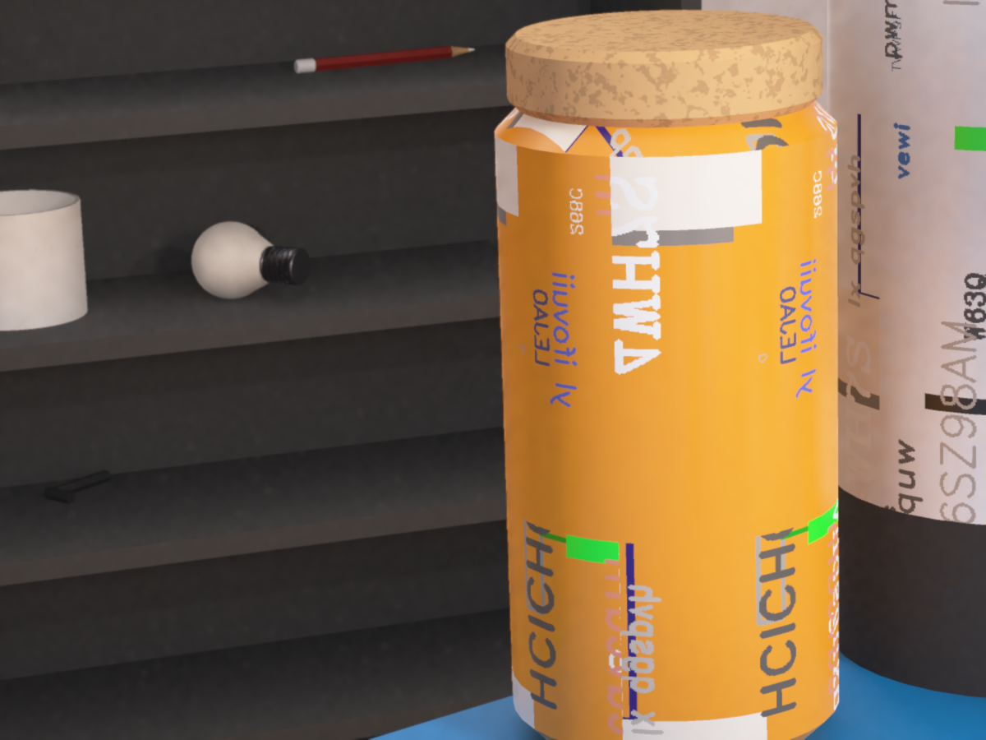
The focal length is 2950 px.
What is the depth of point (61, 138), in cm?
189.2
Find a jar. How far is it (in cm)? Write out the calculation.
Position in the image: (670, 376)
Edge pixels: (503, 375), (837, 374)
Apparent size = sqrt((837 - 503)^2 + (375 - 374)^2) = 334 px
Physical size: about 6.9 cm
Distance = focal length * physical size / apparent size = 2950 * 6.9 / 334 = 60.9 cm
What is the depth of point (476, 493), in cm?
206.3
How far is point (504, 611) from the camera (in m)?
2.261
